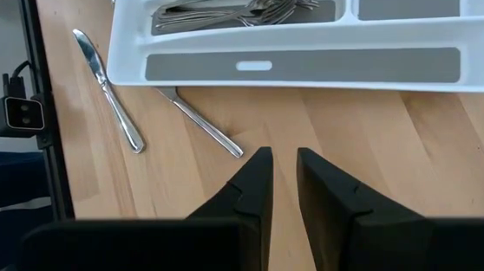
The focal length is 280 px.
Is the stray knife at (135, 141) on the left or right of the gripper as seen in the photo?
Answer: left
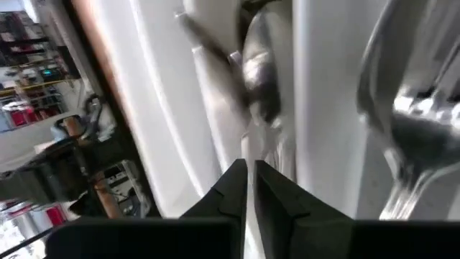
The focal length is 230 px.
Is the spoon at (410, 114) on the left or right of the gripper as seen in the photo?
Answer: right
